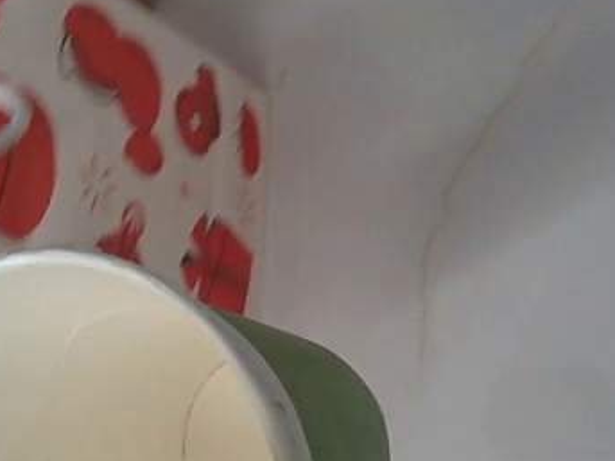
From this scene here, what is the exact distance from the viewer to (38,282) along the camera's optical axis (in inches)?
4.50

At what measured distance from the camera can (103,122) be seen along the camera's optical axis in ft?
0.974

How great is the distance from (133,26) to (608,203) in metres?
0.228

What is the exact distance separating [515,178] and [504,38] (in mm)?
72

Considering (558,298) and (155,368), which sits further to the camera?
(558,298)

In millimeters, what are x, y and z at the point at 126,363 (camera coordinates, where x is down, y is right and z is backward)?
(30, -41, -158)

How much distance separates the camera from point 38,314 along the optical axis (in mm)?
126

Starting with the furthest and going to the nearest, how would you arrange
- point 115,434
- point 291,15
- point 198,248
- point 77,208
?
point 291,15, point 198,248, point 77,208, point 115,434

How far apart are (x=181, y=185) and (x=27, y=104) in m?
0.096

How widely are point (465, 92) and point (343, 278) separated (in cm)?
11.3

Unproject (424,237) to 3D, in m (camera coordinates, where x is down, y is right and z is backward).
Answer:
(0.004, 0.058, -0.354)

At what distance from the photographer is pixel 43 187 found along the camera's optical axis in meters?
0.264

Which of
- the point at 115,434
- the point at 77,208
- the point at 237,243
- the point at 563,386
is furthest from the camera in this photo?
the point at 237,243

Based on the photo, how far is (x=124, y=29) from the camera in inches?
12.43

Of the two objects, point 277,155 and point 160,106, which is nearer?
point 160,106

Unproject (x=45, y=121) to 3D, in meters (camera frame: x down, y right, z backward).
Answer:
(-0.041, -0.100, -0.267)

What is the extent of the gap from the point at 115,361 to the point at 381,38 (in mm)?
282

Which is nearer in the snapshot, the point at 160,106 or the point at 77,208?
the point at 77,208

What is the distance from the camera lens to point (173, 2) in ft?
1.540

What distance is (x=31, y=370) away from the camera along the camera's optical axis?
5.41 inches

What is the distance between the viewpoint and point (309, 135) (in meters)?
0.399

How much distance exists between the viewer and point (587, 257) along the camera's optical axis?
316mm

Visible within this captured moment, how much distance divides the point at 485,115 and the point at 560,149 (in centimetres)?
4.1
